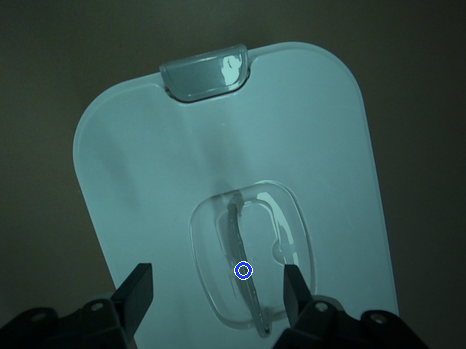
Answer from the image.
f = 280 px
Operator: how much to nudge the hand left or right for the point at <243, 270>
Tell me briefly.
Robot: Roughly 1.7 cm to the right.
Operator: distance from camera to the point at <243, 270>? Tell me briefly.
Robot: The point at <243, 270> sits about 22.8 cm away.
